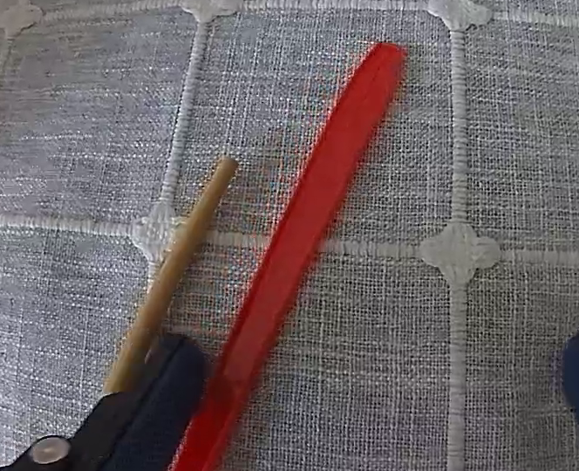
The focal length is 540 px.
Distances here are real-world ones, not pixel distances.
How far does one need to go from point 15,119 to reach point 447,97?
12.8cm

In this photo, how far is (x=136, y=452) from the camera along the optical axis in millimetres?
84

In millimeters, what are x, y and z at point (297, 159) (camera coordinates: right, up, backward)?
(2, 19, -131)

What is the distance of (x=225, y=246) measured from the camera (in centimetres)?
12.8

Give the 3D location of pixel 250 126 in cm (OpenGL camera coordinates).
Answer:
(-1.0, 2.8, -13.5)

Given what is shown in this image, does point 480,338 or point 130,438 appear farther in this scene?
point 480,338

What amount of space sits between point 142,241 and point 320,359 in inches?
2.05

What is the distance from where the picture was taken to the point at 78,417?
123 mm

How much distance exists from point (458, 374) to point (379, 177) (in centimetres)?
4.9

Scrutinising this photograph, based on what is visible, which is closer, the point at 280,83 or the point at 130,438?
the point at 130,438

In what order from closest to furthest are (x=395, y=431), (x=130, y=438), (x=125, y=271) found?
(x=130, y=438) → (x=395, y=431) → (x=125, y=271)

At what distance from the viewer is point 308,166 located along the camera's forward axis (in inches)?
5.00

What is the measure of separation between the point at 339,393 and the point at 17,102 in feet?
0.420

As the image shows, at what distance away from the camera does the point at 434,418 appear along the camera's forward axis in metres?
0.110

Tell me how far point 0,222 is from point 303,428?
0.101 m

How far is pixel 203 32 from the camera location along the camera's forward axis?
14.4cm

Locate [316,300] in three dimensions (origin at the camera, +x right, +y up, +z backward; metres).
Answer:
(0.006, -0.015, -0.121)

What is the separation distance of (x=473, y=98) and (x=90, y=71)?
11.0cm

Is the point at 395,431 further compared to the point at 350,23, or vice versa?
the point at 350,23

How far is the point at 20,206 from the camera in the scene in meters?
0.141

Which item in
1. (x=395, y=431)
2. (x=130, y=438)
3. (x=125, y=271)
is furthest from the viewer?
(x=125, y=271)

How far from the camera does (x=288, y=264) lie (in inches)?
4.85

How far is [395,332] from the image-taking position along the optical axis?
0.116 meters
